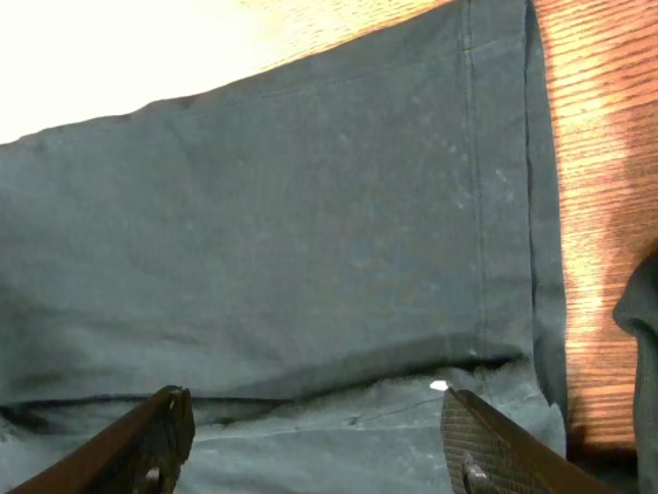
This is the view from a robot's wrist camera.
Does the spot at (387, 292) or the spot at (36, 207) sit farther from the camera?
the spot at (36, 207)
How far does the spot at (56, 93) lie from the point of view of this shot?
25.6 cm
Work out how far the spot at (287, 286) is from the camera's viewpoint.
24.2 cm
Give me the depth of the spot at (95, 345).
29.4 cm
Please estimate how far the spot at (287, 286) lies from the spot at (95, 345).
15.2 cm
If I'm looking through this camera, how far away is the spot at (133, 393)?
29.5 cm
